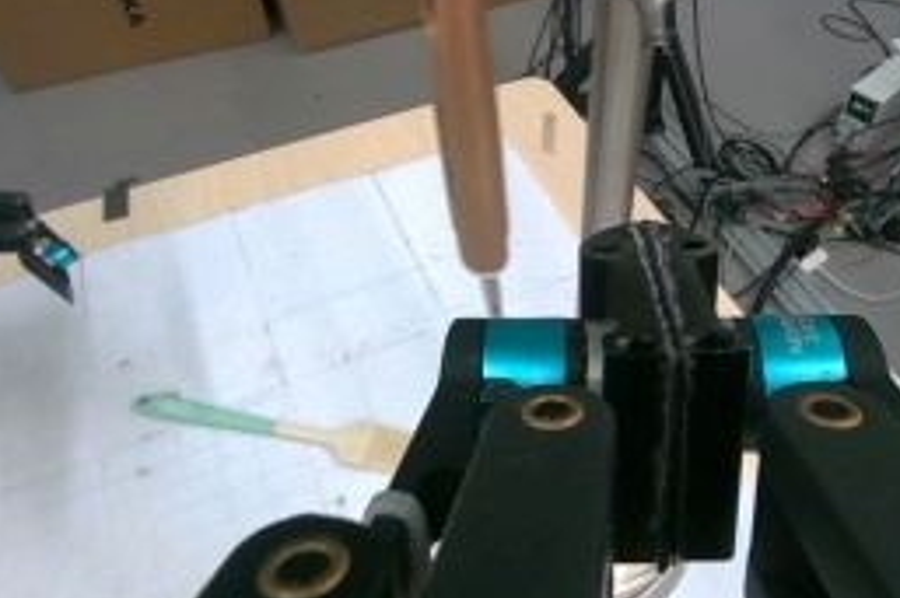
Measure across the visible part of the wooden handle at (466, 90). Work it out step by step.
Actual size ≈ 1.6 cm
Edge pixels: (436, 95), (495, 87)
Size in pixels = sqrt((495 - 436)^2 + (95 - 87)^2) = 60 px
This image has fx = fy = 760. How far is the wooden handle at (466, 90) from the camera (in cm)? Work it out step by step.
Distance from the camera = focal length * actual size / size in pixels = 760 * 1.6 / 60 = 20.3 cm
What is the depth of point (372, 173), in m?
0.70
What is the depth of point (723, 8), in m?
2.17
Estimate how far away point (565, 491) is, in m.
0.06
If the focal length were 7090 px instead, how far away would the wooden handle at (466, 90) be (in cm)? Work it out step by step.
Distance from the camera = focal length * actual size / size in pixels = 7090 * 1.6 / 60 = 189.1 cm
